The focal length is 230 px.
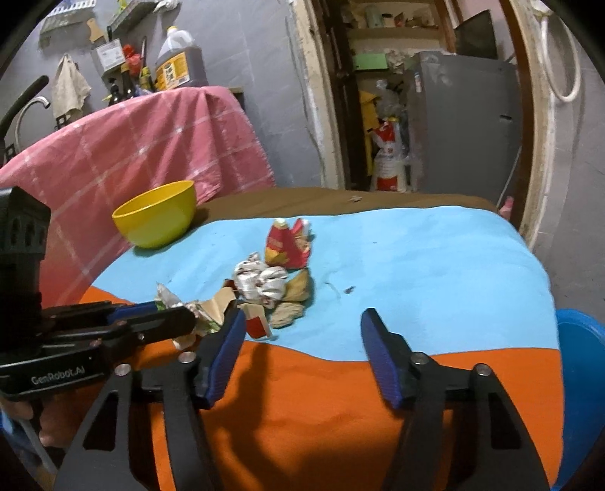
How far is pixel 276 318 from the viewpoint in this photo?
0.495 feet

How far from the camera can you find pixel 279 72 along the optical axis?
512 millimetres

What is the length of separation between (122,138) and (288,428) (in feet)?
1.48

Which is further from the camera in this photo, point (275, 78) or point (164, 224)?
point (275, 78)

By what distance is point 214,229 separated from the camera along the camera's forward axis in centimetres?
28.2

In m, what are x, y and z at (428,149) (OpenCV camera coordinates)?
(0.547, -0.438, 0.814)

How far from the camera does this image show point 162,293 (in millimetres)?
138

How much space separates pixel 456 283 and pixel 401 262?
0.05 metres

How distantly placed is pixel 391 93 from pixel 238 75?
109.9 centimetres

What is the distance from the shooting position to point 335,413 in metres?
0.09

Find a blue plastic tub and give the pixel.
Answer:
(579,363)

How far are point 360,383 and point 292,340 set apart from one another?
54 mm

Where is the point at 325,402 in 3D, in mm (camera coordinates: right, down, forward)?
(12, 72, 94)

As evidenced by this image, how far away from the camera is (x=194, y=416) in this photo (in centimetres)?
5.0

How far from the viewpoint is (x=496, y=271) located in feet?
0.37

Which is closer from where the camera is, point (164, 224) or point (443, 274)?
point (443, 274)

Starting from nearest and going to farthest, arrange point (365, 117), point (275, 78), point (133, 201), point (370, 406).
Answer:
point (370, 406) < point (133, 201) < point (275, 78) < point (365, 117)

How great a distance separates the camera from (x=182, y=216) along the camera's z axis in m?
0.28
